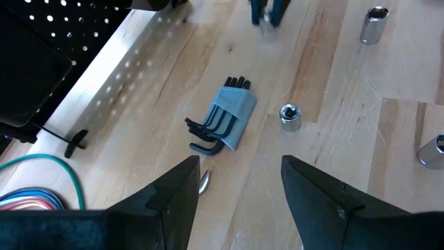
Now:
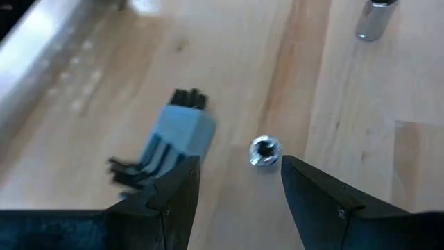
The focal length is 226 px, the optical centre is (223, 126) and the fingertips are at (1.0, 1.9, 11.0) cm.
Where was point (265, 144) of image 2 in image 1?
[291, 108]
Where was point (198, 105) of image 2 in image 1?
[244, 87]
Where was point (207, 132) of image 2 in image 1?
[251, 104]
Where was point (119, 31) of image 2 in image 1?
[184, 38]
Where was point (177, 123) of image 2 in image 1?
[230, 98]
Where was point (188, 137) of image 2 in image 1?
[238, 107]
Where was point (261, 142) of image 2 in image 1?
[288, 107]
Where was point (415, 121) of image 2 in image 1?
[397, 98]
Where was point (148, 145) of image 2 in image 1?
[209, 112]
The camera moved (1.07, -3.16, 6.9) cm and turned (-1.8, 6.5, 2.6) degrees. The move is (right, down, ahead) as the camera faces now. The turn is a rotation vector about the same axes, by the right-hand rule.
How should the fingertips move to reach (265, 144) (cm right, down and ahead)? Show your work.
Match in image 1: (291, 108)
Lens distortion: small
Corrected for the turn = (291, 108) rotated by (1.8, -6.5, -2.6) degrees = (263, 99)
Parallax in y = 99 − 144 = -45 px
Pixels from centre = 99 − 126 = -27 px
Depth = (focal length × move down − pixels from centre × move ahead) / parallax = (226 × (-3.16) − (-27) × 6.9) / (-45) = (-714.16 − (-186.3)) / (-45) = -527.86 / (-45) = 11.7 cm
Right of the camera = (x − centre x) × depth / focal length = (265 − 223) × 11.7 / 226 = 2.2 cm
Down from the camera = (y − centre y) × depth / focal length = (144 − 126) × 11.7 / 226 = 0.9 cm
From the fingertips = (right, down, depth) − fingertips = (2.2, 0.9, 11.7) − (1.0, 1.9, 11.0) = (1.2, -1.0, 0.7) cm
Would closing now pinch that exact spot? maybe
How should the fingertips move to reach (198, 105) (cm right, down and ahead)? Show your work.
Match in image 1: (244, 87)
Lens distortion: small
Corrected for the turn = (244, 87) rotated by (1.8, -6.5, -2.6) degrees = (216, 79)
Parallax in y = 79 − 105 = -26 px
Pixels from centre = 79 − 126 = -47 px
Depth = (focal length × move down − pixels from centre × move ahead) / parallax = (226 × (-3.16) − (-47) × 6.9) / (-26) = (-714.16 − (-324.3)) / (-26) = -389.86 / (-26) = 15.0 cm
Right of the camera = (x − centre x) × depth / focal length = (198 − 223) × 15.0 / 226 = -1.7 cm
Down from the camera = (y − centre y) × depth / focal length = (105 − 126) × 15.0 / 226 = -1.4 cm
From the fingertips = (right, down, depth) − fingertips = (-1.7, -1.4, 15.0) − (1.0, 1.9, 11.0) = (-2.7, -3.3, 4.0) cm
Would closing now pinch that exact spot? no
